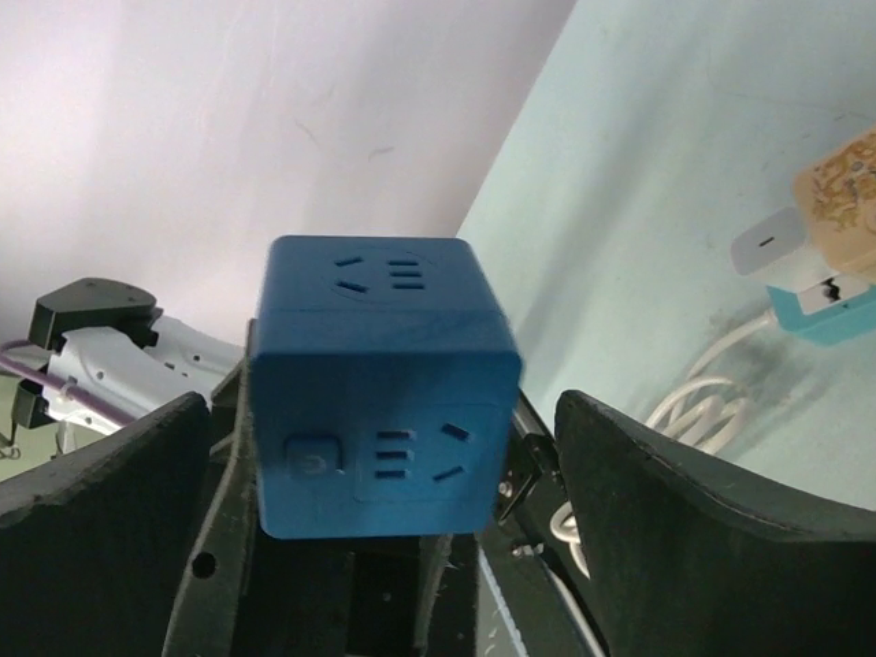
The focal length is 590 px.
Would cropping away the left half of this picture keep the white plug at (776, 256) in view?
yes
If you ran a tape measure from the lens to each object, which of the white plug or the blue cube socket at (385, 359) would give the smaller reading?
the blue cube socket
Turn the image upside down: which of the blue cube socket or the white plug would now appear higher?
the blue cube socket
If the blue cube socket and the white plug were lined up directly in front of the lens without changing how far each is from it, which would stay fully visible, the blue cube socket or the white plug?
the blue cube socket
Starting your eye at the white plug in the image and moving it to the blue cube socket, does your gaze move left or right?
left
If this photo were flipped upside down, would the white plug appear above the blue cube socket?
no
